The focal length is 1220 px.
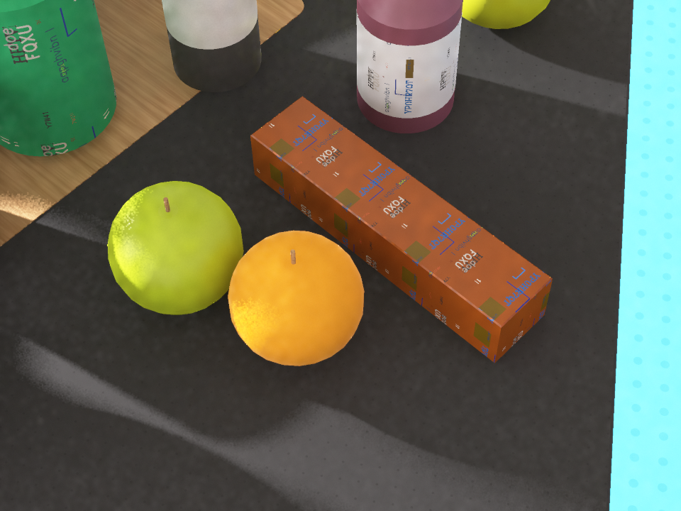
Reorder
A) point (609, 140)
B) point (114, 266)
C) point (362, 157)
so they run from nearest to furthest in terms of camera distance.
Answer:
point (114, 266) → point (362, 157) → point (609, 140)

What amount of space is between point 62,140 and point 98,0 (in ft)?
0.479

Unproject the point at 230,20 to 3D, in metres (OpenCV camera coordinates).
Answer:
(-0.069, -0.147, 0.765)

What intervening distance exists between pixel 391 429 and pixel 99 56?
291mm

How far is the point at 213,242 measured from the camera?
66.8 cm

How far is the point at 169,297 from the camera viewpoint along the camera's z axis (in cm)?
67.0

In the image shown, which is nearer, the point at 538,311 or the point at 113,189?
the point at 538,311

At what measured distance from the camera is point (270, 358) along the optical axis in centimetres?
66.3

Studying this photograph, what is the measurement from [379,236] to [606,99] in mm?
209

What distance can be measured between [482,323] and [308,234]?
0.107 meters

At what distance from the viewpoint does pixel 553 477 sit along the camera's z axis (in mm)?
650

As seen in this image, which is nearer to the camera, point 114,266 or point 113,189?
point 114,266

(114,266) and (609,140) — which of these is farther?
(609,140)

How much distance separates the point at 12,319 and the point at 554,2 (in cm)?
42.8

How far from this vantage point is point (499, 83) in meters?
0.814

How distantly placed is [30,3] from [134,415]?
0.769 feet

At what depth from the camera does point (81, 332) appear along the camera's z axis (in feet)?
2.316

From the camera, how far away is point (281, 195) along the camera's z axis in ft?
2.493

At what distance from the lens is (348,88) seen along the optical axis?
2.668 feet

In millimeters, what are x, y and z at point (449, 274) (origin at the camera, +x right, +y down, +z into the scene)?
(60, 10, 679)

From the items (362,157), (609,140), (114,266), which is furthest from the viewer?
(609,140)

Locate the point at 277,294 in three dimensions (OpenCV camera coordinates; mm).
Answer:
(-33, 20, 641)

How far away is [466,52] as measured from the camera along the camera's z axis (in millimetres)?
831
